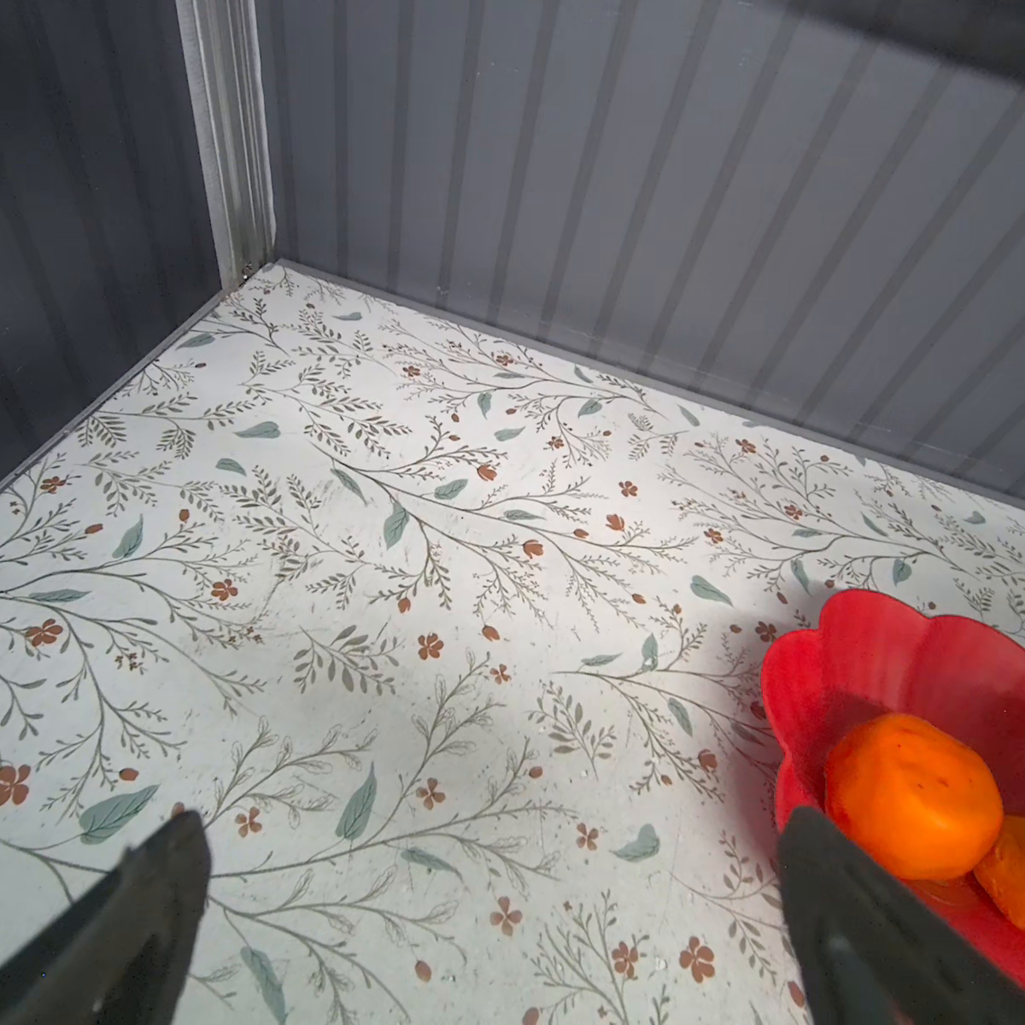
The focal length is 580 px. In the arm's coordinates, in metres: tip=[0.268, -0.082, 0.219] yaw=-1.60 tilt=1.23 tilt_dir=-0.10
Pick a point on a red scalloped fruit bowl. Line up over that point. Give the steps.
Red scalloped fruit bowl: at (887, 659)
Spot straight below the gripper: (395, 997)
Offset right in the image ~ 0.293 m
Offset up in the image ~ 0.159 m
Image right, in the arm's axes = (cos(yaw), sin(yaw)) = (cos(-1.60), sin(-1.60)) = (-0.029, -1.000)
Image up, in the arm's axes = (-sin(yaw), cos(yaw)) = (1.000, -0.029)
Move = offset right * image right + offset up * image up = 0.293 * (-0.029, -1.000) + 0.159 * (1.000, -0.029) = (0.151, -0.298) m
New position = tip + move = (0.268, -0.082) + (0.151, -0.298) = (0.419, -0.380) m
Distance to move = sqrt(0.151**2 + (-0.298)**2) = 0.334 m
Lined up already (within 0.02 m)? 0.334 >= 0.02, so no
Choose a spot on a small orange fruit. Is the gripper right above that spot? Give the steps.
Small orange fruit: at (915, 802)
Spot straight below the gripper: (395, 997)
Offset right in the image ~ 0.232 m
Offset up in the image ~ 0.064 m
Image right, in the arm's axes = (cos(yaw), sin(yaw)) = (cos(-1.60), sin(-1.60)) = (-0.029, -1.000)
Image up, in the arm's axes = (-sin(yaw), cos(yaw)) = (1.000, -0.029)
Move = offset right * image right + offset up * image up = 0.232 * (-0.029, -1.000) + 0.064 * (1.000, -0.029) = (0.057, -0.234) m
New position = tip + move = (0.268, -0.082) + (0.057, -0.234) = (0.325, -0.316) m
Distance to move = sqrt(0.057**2 + (-0.234)**2) = 0.241 m
Lined up (within 0.02 m)? 0.241 >= 0.02, so no
